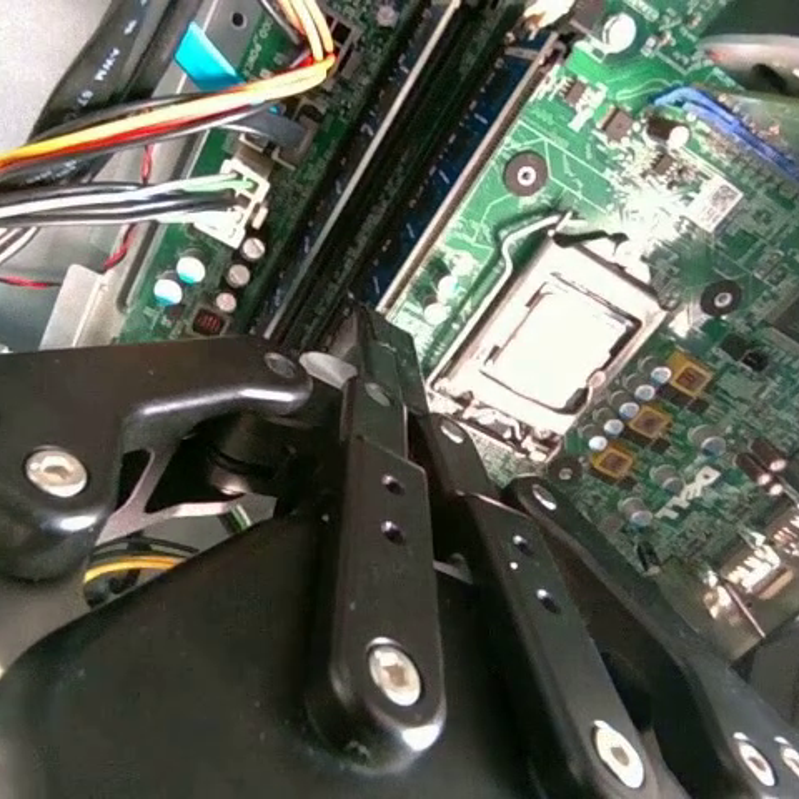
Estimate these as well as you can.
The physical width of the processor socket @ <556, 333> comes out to 6.3 cm.
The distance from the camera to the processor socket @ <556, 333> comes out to 19.7 cm.
